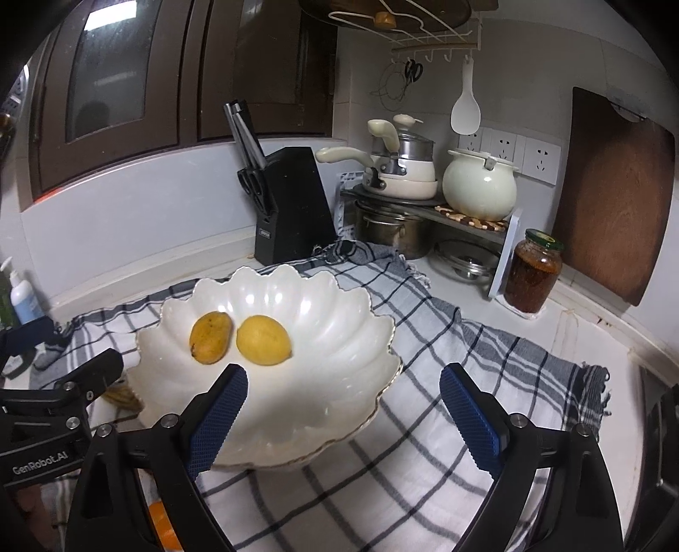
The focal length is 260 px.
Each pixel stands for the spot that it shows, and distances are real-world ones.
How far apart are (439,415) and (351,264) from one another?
353 millimetres

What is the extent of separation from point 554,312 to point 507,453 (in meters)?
0.538

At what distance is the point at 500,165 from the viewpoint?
377mm

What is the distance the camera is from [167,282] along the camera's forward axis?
438mm

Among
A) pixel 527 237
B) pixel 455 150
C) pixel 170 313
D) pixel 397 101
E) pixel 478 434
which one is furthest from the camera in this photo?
pixel 397 101

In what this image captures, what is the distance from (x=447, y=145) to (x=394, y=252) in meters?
0.328

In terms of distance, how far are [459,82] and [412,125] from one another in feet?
0.516

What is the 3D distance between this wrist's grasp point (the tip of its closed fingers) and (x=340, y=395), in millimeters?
144

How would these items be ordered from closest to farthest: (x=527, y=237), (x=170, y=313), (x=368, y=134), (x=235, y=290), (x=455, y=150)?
(x=170, y=313) < (x=235, y=290) < (x=527, y=237) < (x=455, y=150) < (x=368, y=134)

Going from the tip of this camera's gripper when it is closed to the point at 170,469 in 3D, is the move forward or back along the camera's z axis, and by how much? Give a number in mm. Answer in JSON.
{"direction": "back", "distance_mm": 84}

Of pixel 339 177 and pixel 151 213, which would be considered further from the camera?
pixel 339 177

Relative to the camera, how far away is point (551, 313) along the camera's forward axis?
1.376ft

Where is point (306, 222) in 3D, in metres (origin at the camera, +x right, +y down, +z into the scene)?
(-0.072, -0.135, 0.491)

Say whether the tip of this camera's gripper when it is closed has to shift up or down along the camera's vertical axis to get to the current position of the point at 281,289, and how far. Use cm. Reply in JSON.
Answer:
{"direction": "up", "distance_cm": 4.1}

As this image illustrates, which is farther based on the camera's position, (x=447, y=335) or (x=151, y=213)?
(x=151, y=213)

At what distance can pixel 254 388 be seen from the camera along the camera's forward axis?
267 mm

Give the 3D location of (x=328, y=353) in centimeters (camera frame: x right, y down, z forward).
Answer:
(-1.8, 7.5, 31.1)

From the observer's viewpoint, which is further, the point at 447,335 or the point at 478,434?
the point at 447,335

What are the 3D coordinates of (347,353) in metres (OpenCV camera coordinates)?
(0.005, 0.072, 0.300)

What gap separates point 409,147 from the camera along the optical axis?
467 millimetres

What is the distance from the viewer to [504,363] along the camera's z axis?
0.301 metres

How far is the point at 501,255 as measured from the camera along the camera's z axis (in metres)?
0.383

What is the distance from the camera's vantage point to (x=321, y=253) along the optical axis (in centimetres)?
53.6

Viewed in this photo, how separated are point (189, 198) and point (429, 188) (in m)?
0.488

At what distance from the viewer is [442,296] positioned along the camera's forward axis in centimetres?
45.9

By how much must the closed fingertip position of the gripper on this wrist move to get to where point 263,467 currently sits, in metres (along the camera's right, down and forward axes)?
(-0.054, 0.078, 0.009)

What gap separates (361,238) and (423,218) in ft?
0.482
